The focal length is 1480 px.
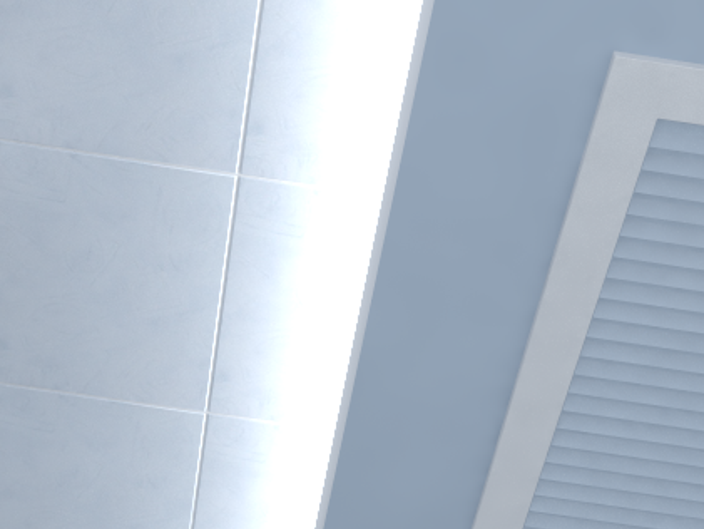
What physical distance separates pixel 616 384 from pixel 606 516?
0.17 m

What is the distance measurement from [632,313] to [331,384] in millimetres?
440

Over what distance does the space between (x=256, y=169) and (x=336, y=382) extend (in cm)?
30

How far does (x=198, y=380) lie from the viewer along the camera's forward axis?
169cm

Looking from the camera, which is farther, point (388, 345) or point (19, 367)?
point (19, 367)

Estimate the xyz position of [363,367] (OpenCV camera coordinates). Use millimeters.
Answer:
(11, 98, 1411)

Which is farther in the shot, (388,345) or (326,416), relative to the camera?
(326,416)

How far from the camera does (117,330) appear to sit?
5.42ft

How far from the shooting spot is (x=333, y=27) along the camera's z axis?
1.42 m

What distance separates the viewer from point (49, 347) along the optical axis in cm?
167

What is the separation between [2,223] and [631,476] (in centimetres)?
70

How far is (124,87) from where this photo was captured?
147 centimetres

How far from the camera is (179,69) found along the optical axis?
145cm

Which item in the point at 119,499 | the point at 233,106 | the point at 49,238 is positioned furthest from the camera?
the point at 119,499

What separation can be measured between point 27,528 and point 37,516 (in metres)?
0.03

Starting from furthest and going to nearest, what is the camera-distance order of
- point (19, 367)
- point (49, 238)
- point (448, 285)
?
point (19, 367)
point (49, 238)
point (448, 285)

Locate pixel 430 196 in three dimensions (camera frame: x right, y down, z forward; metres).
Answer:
(0.07, -0.06, 1.29)

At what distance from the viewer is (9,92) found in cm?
147

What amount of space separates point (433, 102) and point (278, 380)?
0.54 meters

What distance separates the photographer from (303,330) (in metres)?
1.64

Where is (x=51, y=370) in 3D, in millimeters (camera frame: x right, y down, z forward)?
(-346, 122, 1690)

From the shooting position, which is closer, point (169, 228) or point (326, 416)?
point (169, 228)

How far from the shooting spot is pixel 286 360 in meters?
1.67
